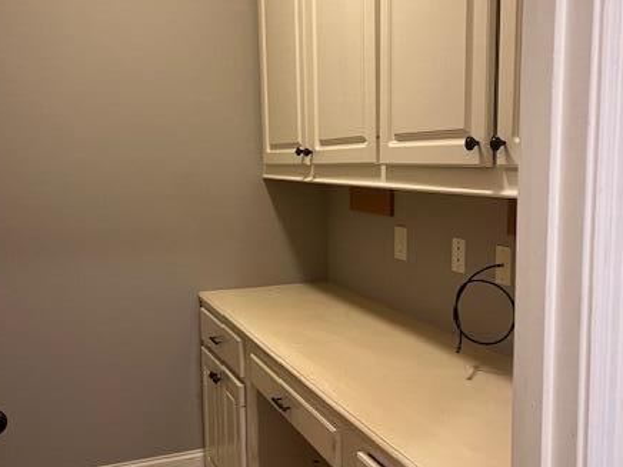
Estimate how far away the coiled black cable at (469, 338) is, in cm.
191.7
